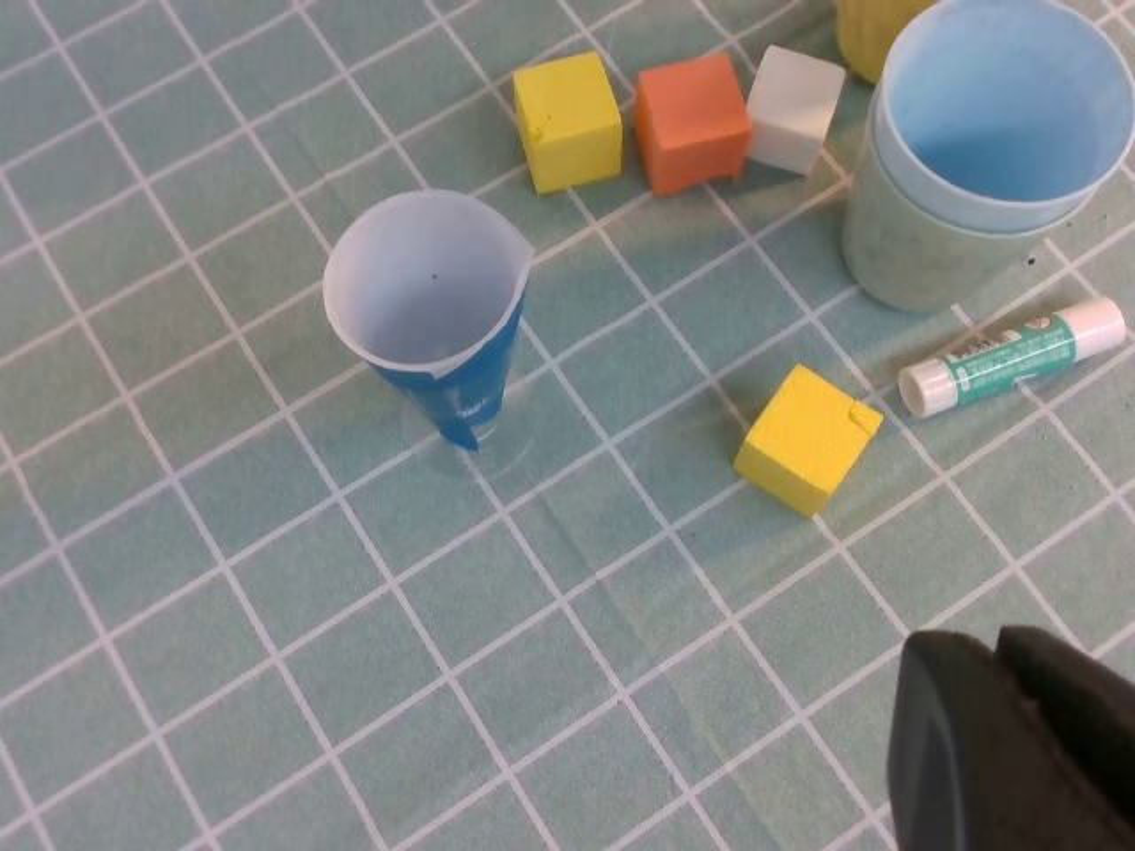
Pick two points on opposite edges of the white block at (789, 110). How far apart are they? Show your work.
True span ≈ 3.2 cm
Opposite edges: (748, 98), (828, 122)
Span in the image = sqrt((828 - 748)^2 + (122 - 98)^2) = 84 px
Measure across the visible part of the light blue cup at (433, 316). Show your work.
True span ≈ 5.5 cm
Opposite edges: (381, 372), (515, 231)
Span in the image = sqrt((515 - 381)^2 + (372 - 231)^2) = 195 px
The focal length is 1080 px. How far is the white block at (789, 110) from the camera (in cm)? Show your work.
Depth = focal length * true span / span in the image = 1080 * 3.2 / 84 = 41.1 cm
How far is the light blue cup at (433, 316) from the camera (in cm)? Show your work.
Depth = focal length * true span / span in the image = 1080 * 5.5 / 195 = 30.5 cm
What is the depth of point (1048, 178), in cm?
37.5
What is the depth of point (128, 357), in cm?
42.3
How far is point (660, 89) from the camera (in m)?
0.413
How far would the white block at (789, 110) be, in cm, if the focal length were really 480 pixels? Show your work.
Depth = focal length * true span / span in the image = 480 * 3.2 / 84 = 18.3 cm
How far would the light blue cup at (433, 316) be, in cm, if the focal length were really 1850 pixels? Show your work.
Depth = focal length * true span / span in the image = 1850 * 5.5 / 195 = 52.2 cm
